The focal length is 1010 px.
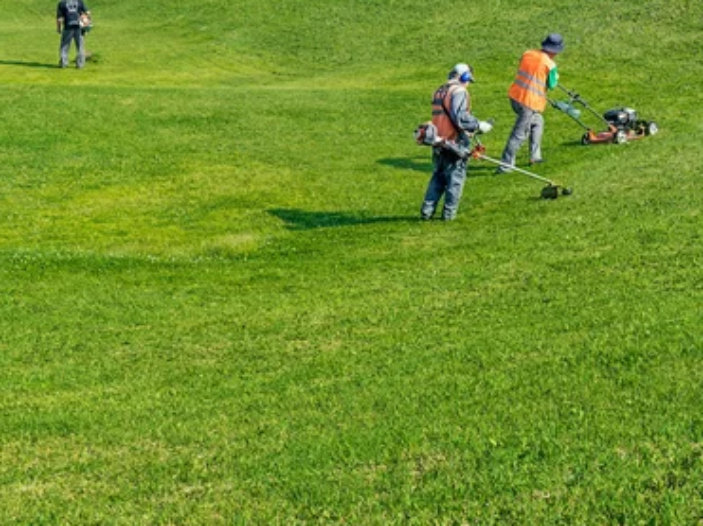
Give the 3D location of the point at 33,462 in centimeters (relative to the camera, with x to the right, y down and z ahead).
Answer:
(-273, 172, 883)

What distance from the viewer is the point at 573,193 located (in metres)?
17.3

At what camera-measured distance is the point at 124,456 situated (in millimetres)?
8721

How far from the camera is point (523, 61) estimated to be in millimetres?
20576

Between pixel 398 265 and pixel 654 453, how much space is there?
752cm

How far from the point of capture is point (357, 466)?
303 inches

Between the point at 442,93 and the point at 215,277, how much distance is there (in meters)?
5.09

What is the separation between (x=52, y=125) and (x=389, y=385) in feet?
55.4

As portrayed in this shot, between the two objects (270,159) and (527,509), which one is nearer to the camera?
(527,509)

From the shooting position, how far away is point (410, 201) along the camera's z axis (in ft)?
61.3

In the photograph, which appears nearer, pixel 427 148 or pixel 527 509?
pixel 527 509

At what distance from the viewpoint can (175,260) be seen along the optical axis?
620 inches

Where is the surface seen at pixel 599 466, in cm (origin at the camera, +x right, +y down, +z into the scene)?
(172, 141, 691)

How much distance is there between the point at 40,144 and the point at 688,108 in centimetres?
1580

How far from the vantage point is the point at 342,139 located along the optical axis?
2380 centimetres

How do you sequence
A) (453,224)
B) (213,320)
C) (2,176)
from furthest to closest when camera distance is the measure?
(2,176) → (453,224) → (213,320)

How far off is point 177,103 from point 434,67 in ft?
31.5

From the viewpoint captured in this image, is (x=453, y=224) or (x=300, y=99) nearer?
(x=453, y=224)

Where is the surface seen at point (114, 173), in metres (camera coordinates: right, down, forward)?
(-4.87, -1.86, 21.11)

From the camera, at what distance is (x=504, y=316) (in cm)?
1084

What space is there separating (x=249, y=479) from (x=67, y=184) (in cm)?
1391

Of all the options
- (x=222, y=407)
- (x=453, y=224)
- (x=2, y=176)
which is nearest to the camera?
(x=222, y=407)

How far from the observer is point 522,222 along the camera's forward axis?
620 inches
